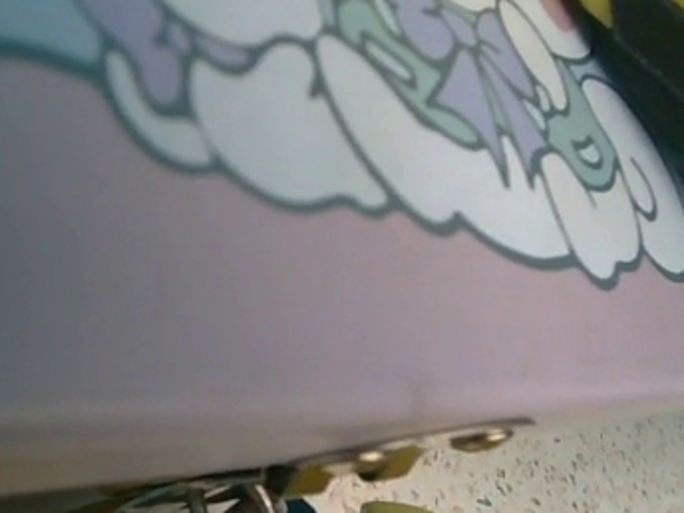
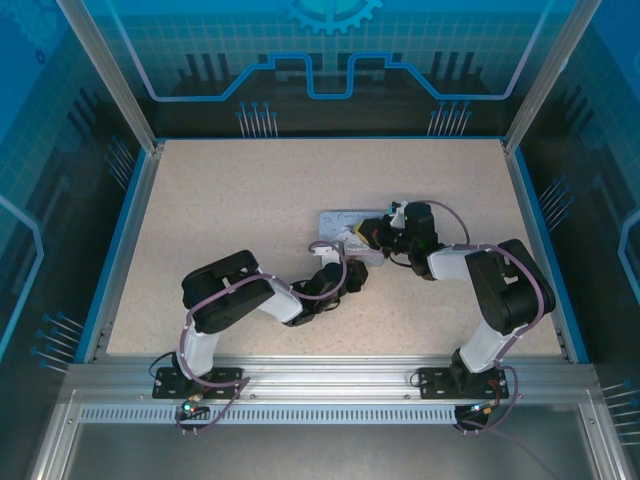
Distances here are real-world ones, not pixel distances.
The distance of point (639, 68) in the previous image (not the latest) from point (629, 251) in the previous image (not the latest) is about 2.5cm.
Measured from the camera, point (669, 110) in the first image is 8.9cm away.
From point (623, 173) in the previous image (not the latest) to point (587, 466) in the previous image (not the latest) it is 16.4cm.
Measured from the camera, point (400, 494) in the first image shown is 15.4cm away.
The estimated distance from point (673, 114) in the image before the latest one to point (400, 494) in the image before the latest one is 9.3cm.
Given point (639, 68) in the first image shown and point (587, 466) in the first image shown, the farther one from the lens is point (587, 466) in the first image shown.
